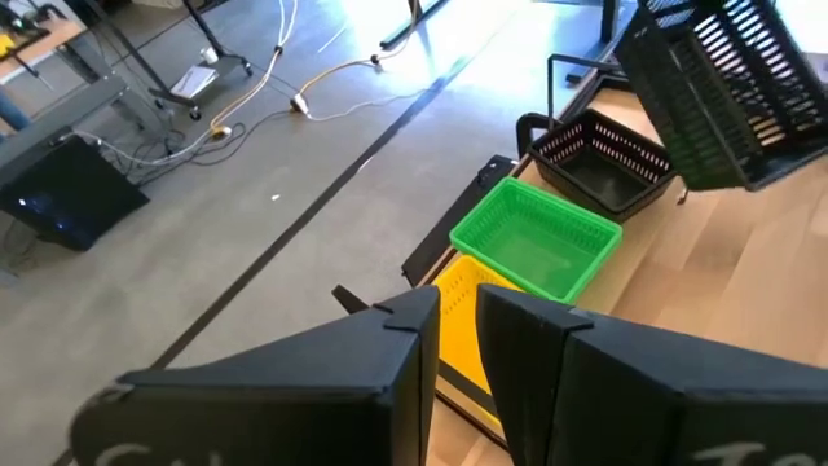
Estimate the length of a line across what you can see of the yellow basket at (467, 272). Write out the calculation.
Physical size ≈ 12.4 cm
Opposite edges: (453, 367), (482, 264)
Apparent size = √((482 − 453)² + (367 − 264)²) = 107 px
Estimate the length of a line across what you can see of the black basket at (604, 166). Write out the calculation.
Physical size ≈ 16.3 cm
Opposite edges: (546, 134), (657, 196)
Apparent size = √((657 − 546)² + (196 − 134)²) = 127 px
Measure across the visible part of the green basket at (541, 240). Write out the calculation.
Physical size ≈ 16.1 cm
Opposite edges: (471, 211), (598, 269)
Apparent size = √((598 − 471)² + (269 − 211)²) = 140 px
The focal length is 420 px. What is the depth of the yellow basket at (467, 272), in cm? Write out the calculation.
Depth = focal length × physical size ÷ apparent size = 420 × 12.4 ÷ 107 = 48.7 cm
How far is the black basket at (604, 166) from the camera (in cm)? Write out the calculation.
Depth = focal length × physical size ÷ apparent size = 420 × 16.3 ÷ 127 = 53.9 cm
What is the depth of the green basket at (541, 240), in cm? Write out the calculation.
Depth = focal length × physical size ÷ apparent size = 420 × 16.1 ÷ 140 = 48.3 cm
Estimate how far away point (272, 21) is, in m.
3.37
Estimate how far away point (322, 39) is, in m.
3.07
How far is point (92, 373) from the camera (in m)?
1.64
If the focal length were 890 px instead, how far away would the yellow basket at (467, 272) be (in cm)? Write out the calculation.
Depth = focal length × physical size ÷ apparent size = 890 × 12.4 ÷ 107 = 103.1 cm
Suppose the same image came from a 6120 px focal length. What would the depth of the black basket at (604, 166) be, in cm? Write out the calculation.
Depth = focal length × physical size ÷ apparent size = 6120 × 16.3 ÷ 127 = 785.5 cm
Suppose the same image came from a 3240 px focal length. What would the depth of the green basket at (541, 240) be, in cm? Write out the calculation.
Depth = focal length × physical size ÷ apparent size = 3240 × 16.1 ÷ 140 = 372.6 cm
